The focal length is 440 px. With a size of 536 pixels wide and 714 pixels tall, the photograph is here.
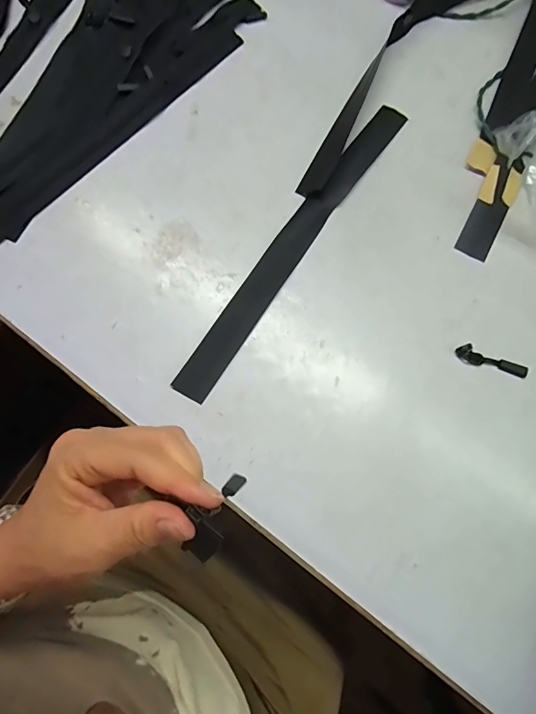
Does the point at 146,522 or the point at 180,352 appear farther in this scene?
the point at 180,352

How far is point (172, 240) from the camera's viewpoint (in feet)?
1.327

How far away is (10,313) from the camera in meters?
0.381

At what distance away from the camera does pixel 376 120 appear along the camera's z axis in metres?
0.443

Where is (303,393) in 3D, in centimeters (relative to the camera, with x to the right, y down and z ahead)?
(3.0, 3.1, 37.0)

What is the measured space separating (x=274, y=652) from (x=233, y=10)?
66.0cm

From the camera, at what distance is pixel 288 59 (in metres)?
0.467

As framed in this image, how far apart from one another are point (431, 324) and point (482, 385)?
67 mm

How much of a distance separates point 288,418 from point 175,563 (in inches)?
7.84

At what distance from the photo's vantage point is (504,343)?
0.385 metres

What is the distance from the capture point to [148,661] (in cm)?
30.1

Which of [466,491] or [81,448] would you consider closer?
[81,448]

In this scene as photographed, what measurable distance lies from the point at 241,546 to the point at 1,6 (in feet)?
2.046

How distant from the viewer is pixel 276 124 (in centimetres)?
44.4

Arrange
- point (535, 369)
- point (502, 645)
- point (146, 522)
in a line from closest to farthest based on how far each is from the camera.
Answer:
point (146, 522) < point (502, 645) < point (535, 369)

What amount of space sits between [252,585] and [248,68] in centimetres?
53.5

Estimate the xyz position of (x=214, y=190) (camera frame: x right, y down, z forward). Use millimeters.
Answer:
(-52, -160, 418)

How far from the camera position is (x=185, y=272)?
0.396 meters

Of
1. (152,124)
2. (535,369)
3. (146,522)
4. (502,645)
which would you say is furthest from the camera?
(152,124)

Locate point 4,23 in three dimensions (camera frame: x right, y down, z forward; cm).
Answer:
(-27.8, -35.2, 46.2)

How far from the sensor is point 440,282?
1.309 ft

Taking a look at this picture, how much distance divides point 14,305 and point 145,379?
0.449ft
